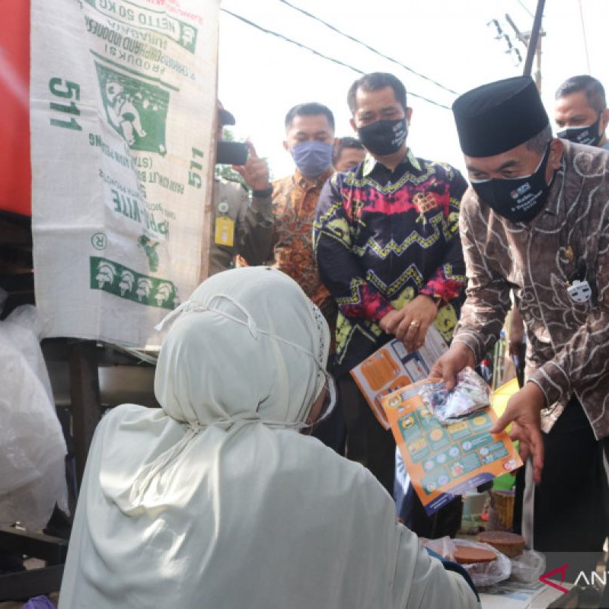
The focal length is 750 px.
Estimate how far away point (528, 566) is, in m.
2.047
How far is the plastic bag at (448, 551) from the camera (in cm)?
193.0
